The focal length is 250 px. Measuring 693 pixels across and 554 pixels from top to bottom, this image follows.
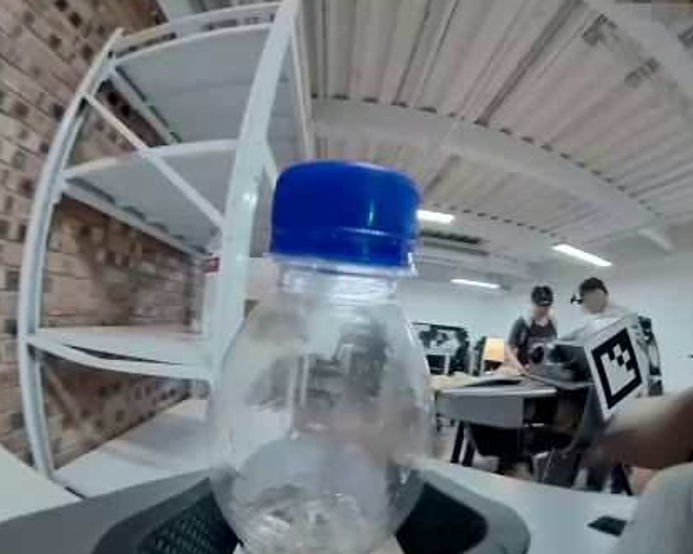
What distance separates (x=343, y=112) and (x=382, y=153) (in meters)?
0.825

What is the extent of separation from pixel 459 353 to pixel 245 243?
16.745 feet

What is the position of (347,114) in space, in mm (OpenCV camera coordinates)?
(30, -1349, 2000)

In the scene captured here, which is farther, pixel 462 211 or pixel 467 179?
pixel 462 211

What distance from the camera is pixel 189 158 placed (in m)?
0.473

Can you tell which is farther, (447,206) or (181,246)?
(447,206)

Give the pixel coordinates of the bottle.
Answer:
[320, 409]

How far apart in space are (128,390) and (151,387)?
0.155m

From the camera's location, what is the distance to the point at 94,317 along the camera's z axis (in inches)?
23.93

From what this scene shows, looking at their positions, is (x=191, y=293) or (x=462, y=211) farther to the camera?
(x=462, y=211)

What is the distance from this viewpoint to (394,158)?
277.7 centimetres

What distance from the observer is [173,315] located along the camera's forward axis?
109.7cm

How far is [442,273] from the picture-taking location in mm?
5010

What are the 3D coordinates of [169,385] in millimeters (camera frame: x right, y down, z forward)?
(-889, 520, 1006)

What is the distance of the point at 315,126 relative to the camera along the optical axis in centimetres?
198.3

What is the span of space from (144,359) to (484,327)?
18.146ft

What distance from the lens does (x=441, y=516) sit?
56mm

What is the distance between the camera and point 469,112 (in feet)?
6.506
